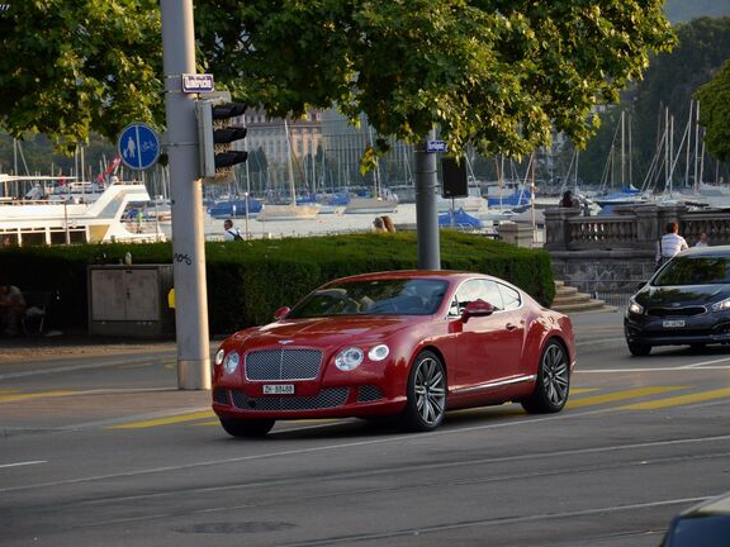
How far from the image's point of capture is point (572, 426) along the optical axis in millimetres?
16678

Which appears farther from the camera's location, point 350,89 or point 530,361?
point 350,89

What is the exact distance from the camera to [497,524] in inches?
405

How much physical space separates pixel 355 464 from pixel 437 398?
2.75 m

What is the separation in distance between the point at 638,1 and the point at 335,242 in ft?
26.8

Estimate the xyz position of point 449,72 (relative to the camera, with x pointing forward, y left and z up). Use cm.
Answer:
(2699, -125, 298)

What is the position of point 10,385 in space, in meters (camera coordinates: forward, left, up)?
(24.15, 4.70, -1.49)

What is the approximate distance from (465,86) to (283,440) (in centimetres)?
1276

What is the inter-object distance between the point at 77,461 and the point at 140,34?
1148cm

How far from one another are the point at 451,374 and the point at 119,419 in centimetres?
420

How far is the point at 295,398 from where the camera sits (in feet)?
51.1

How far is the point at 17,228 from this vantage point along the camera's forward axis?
75321 mm

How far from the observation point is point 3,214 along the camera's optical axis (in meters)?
73.0

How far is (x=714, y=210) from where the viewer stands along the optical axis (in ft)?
215

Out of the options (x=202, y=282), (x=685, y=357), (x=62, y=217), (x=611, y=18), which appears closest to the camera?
(x=202, y=282)

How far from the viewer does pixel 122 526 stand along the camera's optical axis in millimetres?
10734

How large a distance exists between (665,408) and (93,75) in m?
11.2

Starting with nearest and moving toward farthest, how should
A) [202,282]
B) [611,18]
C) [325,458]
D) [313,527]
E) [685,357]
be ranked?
1. [313,527]
2. [325,458]
3. [202,282]
4. [685,357]
5. [611,18]

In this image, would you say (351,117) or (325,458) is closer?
(325,458)

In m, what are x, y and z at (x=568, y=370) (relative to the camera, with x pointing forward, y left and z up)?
(18.49, -2.07, -0.99)

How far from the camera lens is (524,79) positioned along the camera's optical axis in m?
30.3

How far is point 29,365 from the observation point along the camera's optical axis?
90.1 ft

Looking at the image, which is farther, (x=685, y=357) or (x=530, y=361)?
(x=685, y=357)
